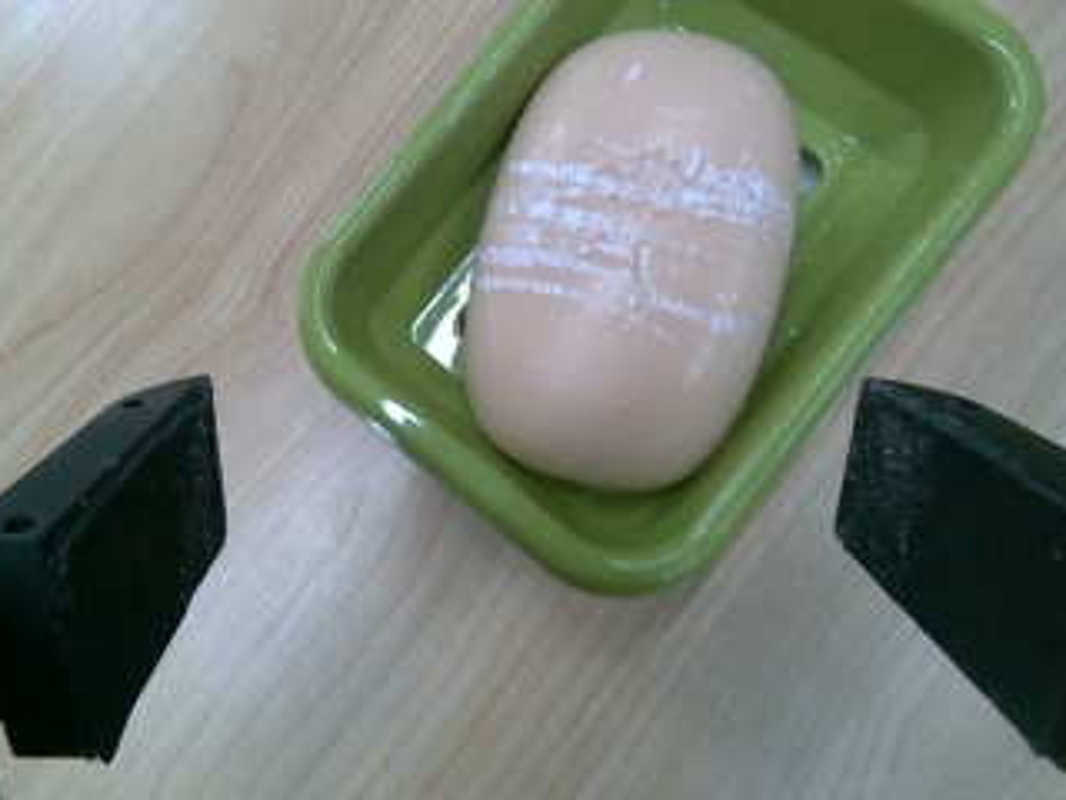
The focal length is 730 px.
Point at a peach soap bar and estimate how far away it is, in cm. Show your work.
Pixel: (634, 251)
Endpoints: (488, 215), (780, 299)
Size in pixels = √((780 − 488)² + (299 − 215)²) = 304 px
Physical size ≈ 5.5 cm
Distance = focal length × physical size / size in pixels = 730 × 5.5 / 304 = 13.2 cm
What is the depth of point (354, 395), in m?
0.137
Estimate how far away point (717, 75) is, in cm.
13.3
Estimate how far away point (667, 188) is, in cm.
12.9
